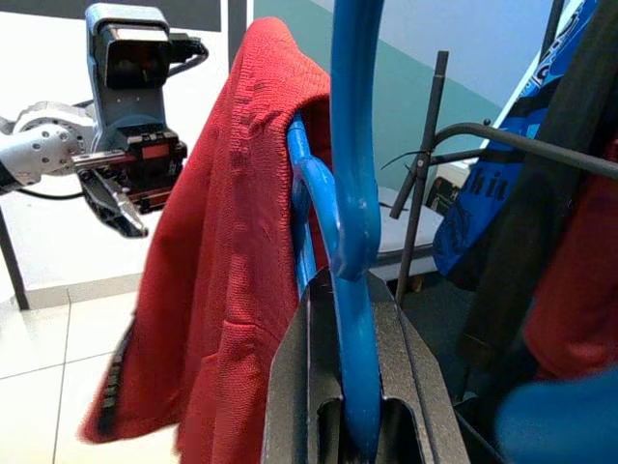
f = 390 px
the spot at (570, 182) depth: 18.9 inches.
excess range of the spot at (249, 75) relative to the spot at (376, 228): 3.1 inches.
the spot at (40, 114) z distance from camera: 11.7 inches.
